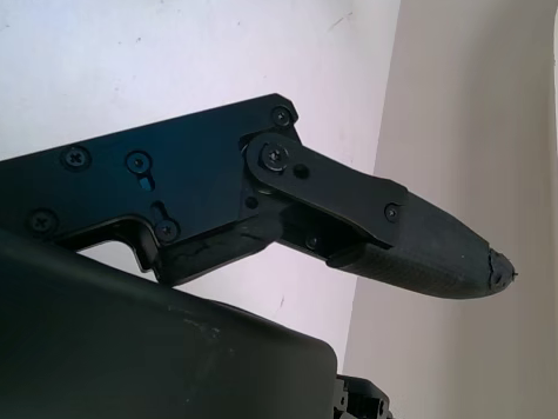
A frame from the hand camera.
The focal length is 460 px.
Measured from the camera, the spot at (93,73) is 24.2 centimeters away.
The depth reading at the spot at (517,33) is 77.6 centimeters.
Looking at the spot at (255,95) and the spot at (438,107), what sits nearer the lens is the spot at (255,95).
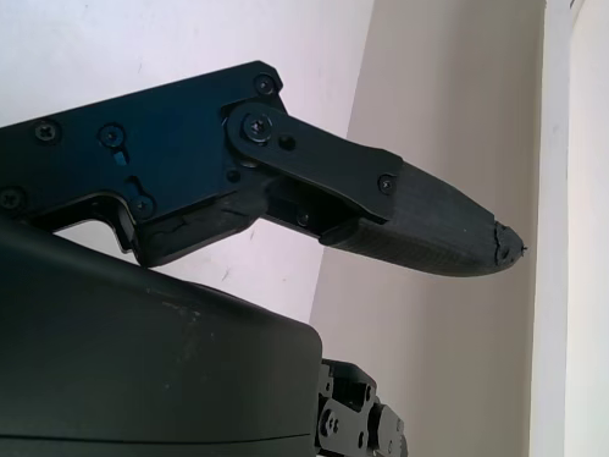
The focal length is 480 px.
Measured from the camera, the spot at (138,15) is 27.5 centimeters away.
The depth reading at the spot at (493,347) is 60.7 centimeters.
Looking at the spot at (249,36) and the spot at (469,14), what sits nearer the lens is the spot at (249,36).
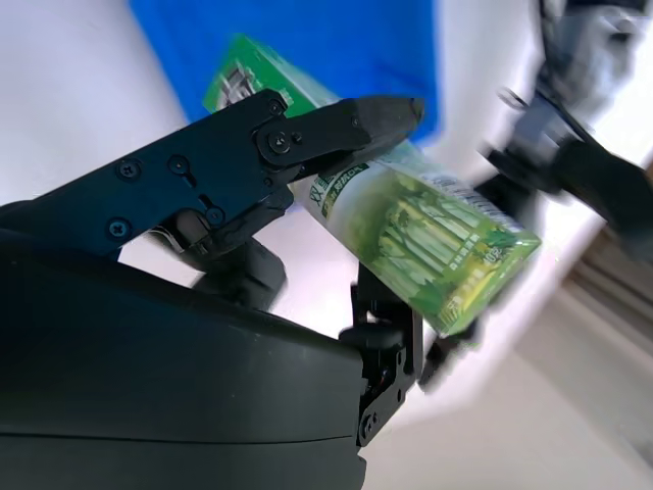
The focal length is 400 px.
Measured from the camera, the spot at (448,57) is 35.9 centimeters away.
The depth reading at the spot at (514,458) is 81.7 centimeters.
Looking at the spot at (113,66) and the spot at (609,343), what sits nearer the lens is the spot at (113,66).
